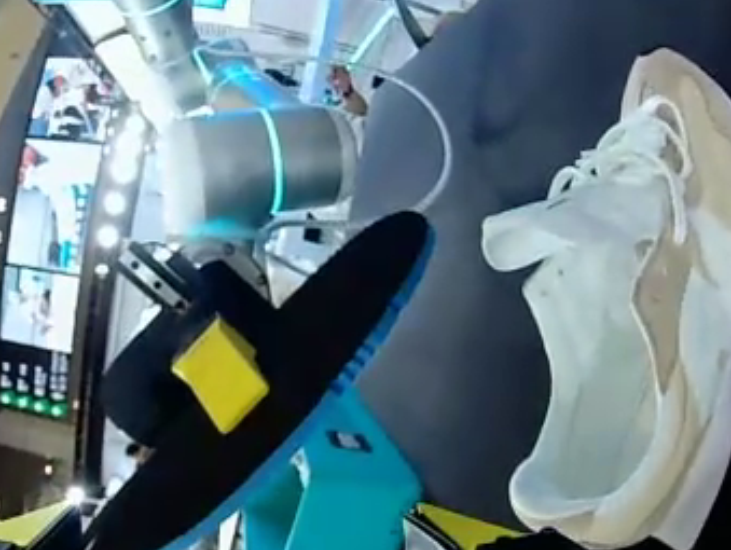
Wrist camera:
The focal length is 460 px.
Operator: I'm wondering how far point 225,294 is from point 490,279.
A. 32.5 cm
B. 46.9 cm
Robot: A
Operator: the depth at point 581,417?
A. 38.2 cm
B. 21.9 cm
Robot: B
Operator: i need the depth for point 425,1
A. 105.8 cm
B. 185.0 cm
Robot: B
